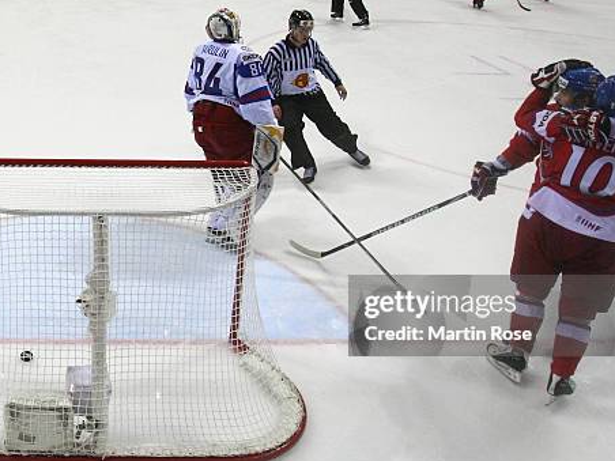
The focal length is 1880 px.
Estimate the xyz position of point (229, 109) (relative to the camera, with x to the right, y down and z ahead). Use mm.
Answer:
(-330, -510, 7903)

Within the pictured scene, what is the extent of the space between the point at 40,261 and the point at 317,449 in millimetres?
1492

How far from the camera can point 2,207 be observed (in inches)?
211

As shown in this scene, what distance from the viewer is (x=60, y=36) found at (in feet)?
49.1

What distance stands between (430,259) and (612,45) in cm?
897

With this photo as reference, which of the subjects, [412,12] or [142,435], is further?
[412,12]

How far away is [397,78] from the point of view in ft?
45.5

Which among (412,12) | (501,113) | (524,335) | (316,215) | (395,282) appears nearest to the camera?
(524,335)

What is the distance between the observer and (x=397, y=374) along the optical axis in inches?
260

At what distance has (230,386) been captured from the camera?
244 inches

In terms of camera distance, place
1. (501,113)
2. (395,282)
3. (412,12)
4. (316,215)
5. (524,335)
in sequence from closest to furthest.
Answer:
(524,335) < (395,282) < (316,215) < (501,113) < (412,12)

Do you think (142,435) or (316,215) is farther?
(316,215)

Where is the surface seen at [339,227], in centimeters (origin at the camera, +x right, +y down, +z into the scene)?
(15, -1, 885)

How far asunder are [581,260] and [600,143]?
0.55 meters

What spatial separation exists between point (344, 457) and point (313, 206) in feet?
12.1

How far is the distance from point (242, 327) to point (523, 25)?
39.0ft

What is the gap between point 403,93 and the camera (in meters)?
13.2

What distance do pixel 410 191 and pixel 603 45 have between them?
745cm

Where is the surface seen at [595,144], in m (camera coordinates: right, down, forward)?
(0.87, -0.26, 5.72)

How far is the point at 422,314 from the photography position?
731 centimetres

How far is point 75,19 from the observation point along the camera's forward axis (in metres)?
16.1

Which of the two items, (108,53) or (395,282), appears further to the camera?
(108,53)

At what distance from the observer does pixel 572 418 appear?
6.27 metres
